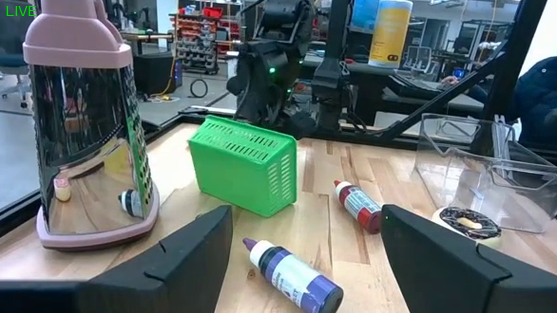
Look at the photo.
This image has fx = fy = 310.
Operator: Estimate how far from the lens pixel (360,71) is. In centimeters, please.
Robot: Pixel (360,71) has a depth from the camera of 105.4 centimeters.
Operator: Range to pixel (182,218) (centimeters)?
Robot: The range from the camera to pixel (182,218) is 39.3 centimeters.
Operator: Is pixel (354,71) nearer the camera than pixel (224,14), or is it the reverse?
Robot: Checking pixel (354,71) against pixel (224,14), the one with less depth is pixel (354,71).
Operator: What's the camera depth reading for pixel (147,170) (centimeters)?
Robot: By my estimate, pixel (147,170) is 35.8 centimeters from the camera.
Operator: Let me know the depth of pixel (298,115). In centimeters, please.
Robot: In this image, the depth of pixel (298,115) is roughly 56.7 centimeters.
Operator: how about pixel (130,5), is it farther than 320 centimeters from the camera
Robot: Yes.
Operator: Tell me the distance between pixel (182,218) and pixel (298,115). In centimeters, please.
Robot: The direct distance between pixel (182,218) and pixel (298,115) works out to 28.3 centimeters.
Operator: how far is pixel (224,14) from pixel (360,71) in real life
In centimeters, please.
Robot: The distance from pixel (360,71) to pixel (224,14) is 412.0 centimeters.
